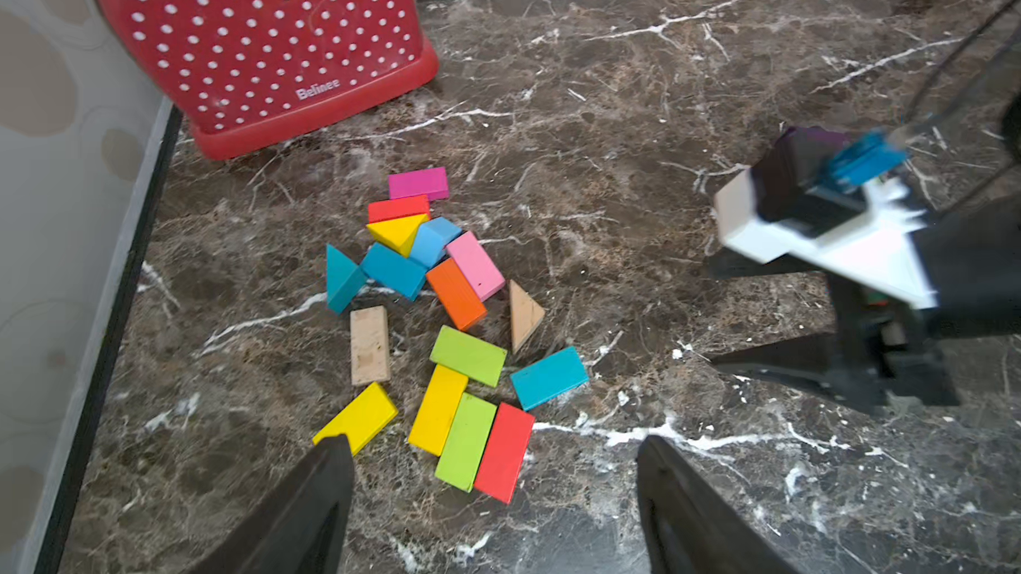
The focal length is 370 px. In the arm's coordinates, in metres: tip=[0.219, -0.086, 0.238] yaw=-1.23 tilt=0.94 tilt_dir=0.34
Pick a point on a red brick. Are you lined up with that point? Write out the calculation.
Red brick: at (504, 451)
Where the gripper would land if lowered vertically: (488, 449)
Offset right in the picture ≈ 0.012 m
Offset up in the picture ≈ -0.001 m
Picture right, in the arm's axes = (cos(yaw), sin(yaw)) = (cos(-1.23), sin(-1.23)) = (0.334, -0.942)
Picture up, in the arm's axes = (-sin(yaw), cos(yaw)) = (0.942, 0.334)
Move = offset right · picture right + offset up · picture up = 0.012 · (0.334, -0.942) + (-0.001) · (0.942, 0.334) = (0.003, -0.012) m
New position = tip + move = (0.219, -0.086) + (0.003, -0.012) = (0.222, -0.098) m
Length of the move = √(0.003² + (-0.012)²) = 0.012 m
Lined up (within 0.02 m)? 0.012 < 0.02, so yes
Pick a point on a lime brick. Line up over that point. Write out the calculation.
Lime brick: at (465, 441)
Where the gripper would land if lowered vertically: (488, 449)
Offset right in the picture ≈ -0.018 m
Offset up in the picture ≈ 0.005 m
Picture right, in the arm's axes = (cos(yaw), sin(yaw)) = (cos(-1.23), sin(-1.23)) = (0.334, -0.942)
Picture up, in the arm's axes = (-sin(yaw), cos(yaw)) = (0.942, 0.334)
Move = offset right · picture right + offset up · picture up = -0.018 · (0.334, -0.942) + 0.005 · (0.942, 0.334) = (-0.001, 0.019) m
New position = tip + move = (0.219, -0.086) + (-0.001, 0.019) = (0.218, -0.067) m
Length of the move = √((-0.001)² + 0.019²) = 0.019 m
Lined up before the move (within 0.02 m)? 0.019 < 0.02, so yes
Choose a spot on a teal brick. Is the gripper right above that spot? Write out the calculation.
Teal brick: at (548, 377)
Where the gripper would land if lowered vertically: (488, 449)
Offset right in the picture ≈ 0.049 m
Offset up in the picture ≈ 0.049 m
Picture right, in the arm's axes = (cos(yaw), sin(yaw)) = (cos(-1.23), sin(-1.23)) = (0.334, -0.942)
Picture up, in the arm's axes = (-sin(yaw), cos(yaw)) = (0.942, 0.334)
Move = offset right · picture right + offset up · picture up = 0.049 · (0.334, -0.942) + 0.049 · (0.942, 0.334) = (0.063, -0.030) m
New position = tip + move = (0.219, -0.086) + (0.063, -0.030) = (0.282, -0.116) m
Length of the move = √(0.063² + (-0.030)²) = 0.070 m
Lined up (within 0.02 m)? 0.070 ≥ 0.02, so no
